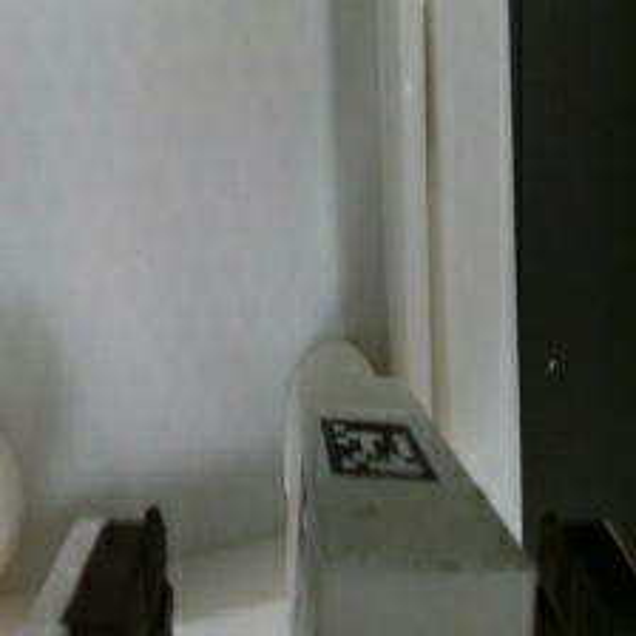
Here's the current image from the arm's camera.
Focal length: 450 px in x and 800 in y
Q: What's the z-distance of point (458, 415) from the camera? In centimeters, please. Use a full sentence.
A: Looking through the camera, point (458, 415) is about 12.5 centimetres away.
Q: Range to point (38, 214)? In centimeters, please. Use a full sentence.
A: The camera's distance to point (38, 214) comes out to 13.2 centimetres.
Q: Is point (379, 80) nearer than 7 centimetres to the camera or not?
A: no
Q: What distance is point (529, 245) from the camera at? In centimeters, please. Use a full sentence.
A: The estimated depth of point (529, 245) from the camera is 15.3 centimetres.
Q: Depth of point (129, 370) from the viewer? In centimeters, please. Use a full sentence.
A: From the look of it, point (129, 370) is 13.9 centimetres from the camera.
